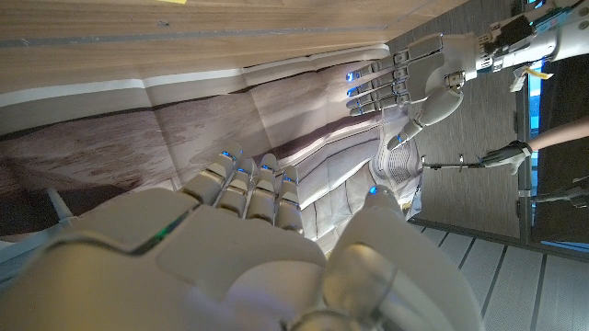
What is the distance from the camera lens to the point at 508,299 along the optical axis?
1.346 metres

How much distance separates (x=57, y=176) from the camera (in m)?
0.348

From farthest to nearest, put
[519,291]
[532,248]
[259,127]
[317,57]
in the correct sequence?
[532,248] → [519,291] → [317,57] → [259,127]

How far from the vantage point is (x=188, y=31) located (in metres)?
0.310

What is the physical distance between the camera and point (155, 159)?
0.427 meters

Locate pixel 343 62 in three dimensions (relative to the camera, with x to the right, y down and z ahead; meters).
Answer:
(0.178, -0.333, 0.681)

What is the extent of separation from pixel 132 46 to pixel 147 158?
19.6 cm

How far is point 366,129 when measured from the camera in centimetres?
79.2

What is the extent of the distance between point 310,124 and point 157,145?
393mm

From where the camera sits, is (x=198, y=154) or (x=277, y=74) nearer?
(x=198, y=154)

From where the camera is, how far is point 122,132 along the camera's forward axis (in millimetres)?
393

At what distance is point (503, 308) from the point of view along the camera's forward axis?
51.79 inches

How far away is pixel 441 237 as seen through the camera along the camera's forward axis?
2.030 meters

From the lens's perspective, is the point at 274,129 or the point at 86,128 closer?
the point at 86,128

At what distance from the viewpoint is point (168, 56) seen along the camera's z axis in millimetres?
367

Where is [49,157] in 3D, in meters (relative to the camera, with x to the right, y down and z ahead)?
(-0.404, -0.020, 0.342)

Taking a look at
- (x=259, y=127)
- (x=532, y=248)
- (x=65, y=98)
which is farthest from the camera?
(x=532, y=248)

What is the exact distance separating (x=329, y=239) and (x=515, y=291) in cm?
156.8

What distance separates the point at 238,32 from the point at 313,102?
0.302 m

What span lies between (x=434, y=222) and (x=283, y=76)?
2.368 meters

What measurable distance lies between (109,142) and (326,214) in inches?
25.37

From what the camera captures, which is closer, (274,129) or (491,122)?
(274,129)

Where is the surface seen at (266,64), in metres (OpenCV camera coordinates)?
(-0.069, -0.279, 0.581)
